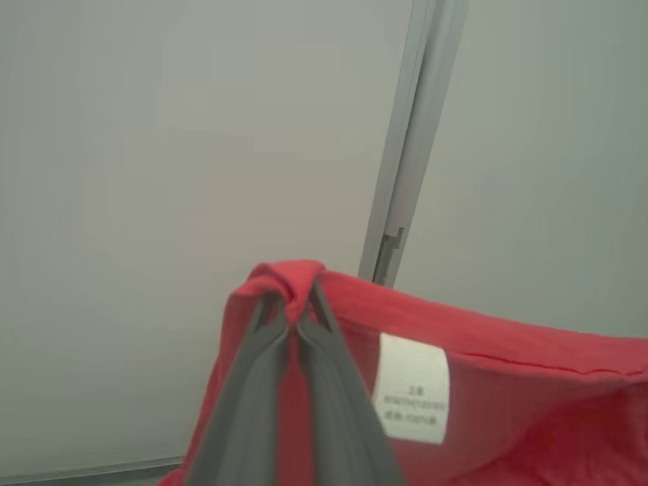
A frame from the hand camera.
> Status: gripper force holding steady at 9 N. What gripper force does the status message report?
9 N
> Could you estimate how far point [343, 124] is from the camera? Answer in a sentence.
Point [343, 124] lies at roughly 40.7 centimeters from the camera.
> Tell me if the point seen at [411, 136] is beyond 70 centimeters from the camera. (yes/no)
no
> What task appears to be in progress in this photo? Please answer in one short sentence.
A gripper appears to be holding up a piece of red fabric.
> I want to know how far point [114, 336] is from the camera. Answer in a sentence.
Relative to the camera, point [114, 336] sits at a depth of 38.0 centimeters.
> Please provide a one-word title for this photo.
Garment
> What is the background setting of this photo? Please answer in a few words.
Plain, pale grey panels
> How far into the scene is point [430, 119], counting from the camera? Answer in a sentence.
Measured from the camera, point [430, 119] is 45.3 centimeters away.
